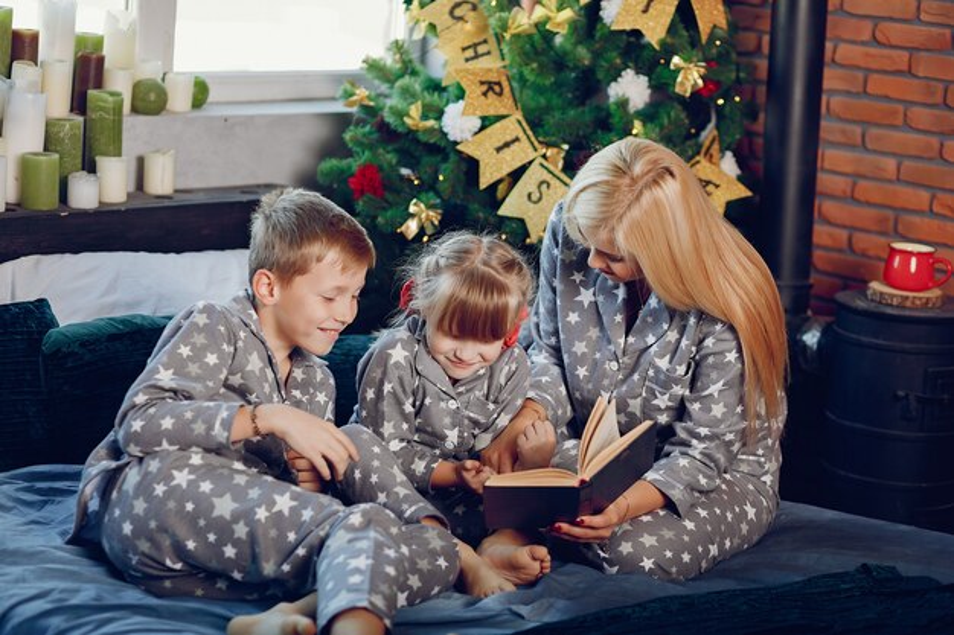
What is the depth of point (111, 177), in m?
3.852
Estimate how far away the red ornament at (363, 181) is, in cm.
409.0
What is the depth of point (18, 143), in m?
3.691
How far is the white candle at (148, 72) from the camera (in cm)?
401.2
